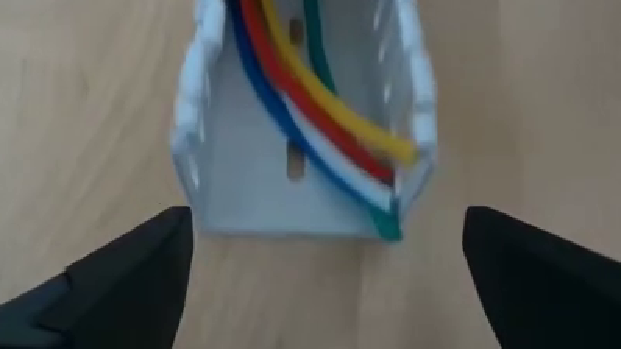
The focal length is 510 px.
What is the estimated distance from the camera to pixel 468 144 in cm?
15.1

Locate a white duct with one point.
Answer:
(309, 58)

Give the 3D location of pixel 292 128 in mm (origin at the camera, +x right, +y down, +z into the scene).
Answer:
(-5, -13, 140)

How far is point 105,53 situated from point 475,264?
12.6cm

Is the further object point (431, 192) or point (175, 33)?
point (175, 33)

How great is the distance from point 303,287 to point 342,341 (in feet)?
0.050

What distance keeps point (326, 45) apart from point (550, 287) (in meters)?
0.104

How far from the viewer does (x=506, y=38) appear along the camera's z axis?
0.580ft

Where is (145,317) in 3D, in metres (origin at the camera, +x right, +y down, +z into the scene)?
(-0.026, 0.023, 0.081)

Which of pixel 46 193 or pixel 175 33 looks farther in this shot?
pixel 175 33

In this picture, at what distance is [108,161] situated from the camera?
5.37 inches

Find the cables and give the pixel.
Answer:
(309, 89)

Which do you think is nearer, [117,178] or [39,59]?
[117,178]

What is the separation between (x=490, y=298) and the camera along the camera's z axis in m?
0.100

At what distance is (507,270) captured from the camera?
9.3 cm

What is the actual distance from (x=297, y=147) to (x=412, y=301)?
0.051 m

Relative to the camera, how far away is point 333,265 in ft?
0.418

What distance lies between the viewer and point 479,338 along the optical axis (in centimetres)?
12.1

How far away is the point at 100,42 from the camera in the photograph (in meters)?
0.160
